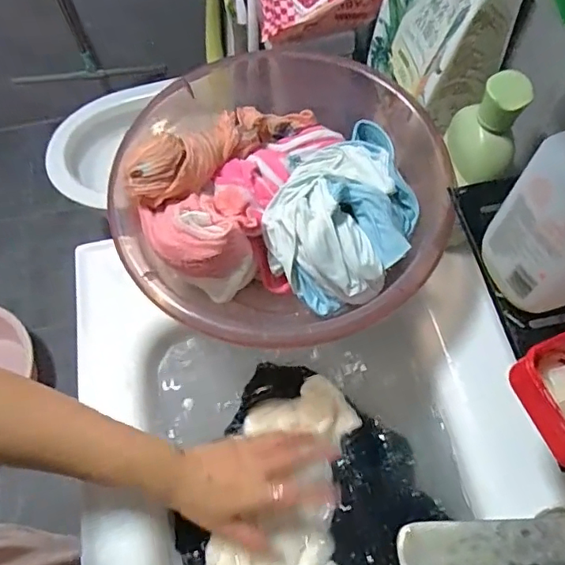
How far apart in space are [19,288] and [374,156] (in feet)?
4.926

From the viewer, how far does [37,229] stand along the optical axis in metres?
1.619

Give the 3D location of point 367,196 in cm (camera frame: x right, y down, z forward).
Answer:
(8.5, -8.6, 52.0)

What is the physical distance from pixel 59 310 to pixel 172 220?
1383 mm

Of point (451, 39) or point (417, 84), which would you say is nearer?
point (451, 39)

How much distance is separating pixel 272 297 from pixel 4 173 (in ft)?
4.367

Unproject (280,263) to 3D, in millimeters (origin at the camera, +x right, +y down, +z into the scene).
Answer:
(-2, -20, 539)

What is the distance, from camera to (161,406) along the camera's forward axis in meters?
0.578

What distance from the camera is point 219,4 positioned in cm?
117.0

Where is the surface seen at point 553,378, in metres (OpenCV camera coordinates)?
(0.197, 0.070, 0.377)

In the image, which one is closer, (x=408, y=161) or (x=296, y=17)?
(x=408, y=161)

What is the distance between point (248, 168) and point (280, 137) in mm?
99

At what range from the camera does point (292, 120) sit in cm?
62.2

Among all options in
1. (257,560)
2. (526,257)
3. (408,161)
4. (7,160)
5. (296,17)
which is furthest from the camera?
(7,160)

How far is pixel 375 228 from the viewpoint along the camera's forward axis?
519mm

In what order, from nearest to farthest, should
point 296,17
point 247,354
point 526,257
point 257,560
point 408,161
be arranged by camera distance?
1. point 526,257
2. point 257,560
3. point 247,354
4. point 408,161
5. point 296,17

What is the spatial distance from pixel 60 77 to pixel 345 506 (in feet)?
4.926

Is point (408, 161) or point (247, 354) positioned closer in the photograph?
point (247, 354)

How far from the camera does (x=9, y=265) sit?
1671 mm

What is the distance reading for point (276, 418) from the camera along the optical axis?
56.9 cm

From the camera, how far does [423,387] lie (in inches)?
22.66

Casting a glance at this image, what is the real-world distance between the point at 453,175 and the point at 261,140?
0.220 m

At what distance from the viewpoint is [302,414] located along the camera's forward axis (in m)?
0.570
